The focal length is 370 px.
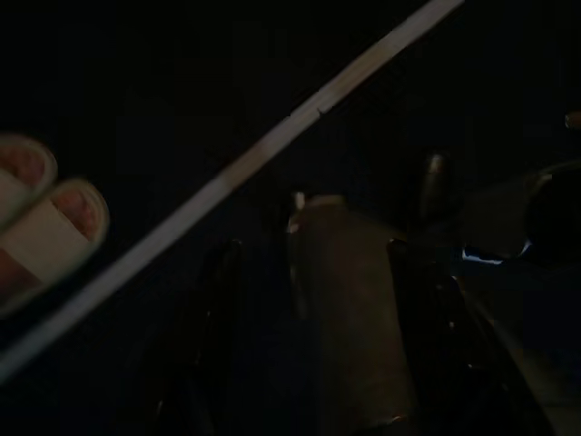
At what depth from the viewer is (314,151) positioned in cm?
59.4

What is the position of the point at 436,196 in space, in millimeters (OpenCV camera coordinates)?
(225, -32, 584)

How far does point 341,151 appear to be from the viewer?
0.599 m

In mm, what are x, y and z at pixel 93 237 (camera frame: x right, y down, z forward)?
(-280, 29, 516)

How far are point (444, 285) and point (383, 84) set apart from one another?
57.7 cm

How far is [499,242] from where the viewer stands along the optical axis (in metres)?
0.418

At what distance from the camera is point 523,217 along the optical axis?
1.191ft

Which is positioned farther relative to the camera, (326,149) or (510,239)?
(326,149)

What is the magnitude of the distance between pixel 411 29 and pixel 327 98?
0.182m

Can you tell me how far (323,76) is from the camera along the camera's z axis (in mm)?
584

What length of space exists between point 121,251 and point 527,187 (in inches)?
20.49

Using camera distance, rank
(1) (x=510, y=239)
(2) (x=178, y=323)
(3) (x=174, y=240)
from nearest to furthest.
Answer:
(2) (x=178, y=323) < (1) (x=510, y=239) < (3) (x=174, y=240)

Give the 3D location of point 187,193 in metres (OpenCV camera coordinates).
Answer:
(-0.163, -0.037, 0.567)

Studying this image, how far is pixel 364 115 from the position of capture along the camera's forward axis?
59.9 cm

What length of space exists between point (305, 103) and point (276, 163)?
0.106 m

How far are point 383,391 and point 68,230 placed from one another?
1.682ft

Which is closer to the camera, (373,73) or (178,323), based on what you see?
(178,323)

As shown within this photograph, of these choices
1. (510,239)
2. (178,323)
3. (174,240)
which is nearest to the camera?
(178,323)

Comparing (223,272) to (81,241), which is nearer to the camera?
(223,272)

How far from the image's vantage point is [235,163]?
1.900ft

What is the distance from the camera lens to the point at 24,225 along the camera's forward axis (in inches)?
18.10

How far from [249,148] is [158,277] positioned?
243 millimetres

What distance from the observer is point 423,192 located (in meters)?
0.590
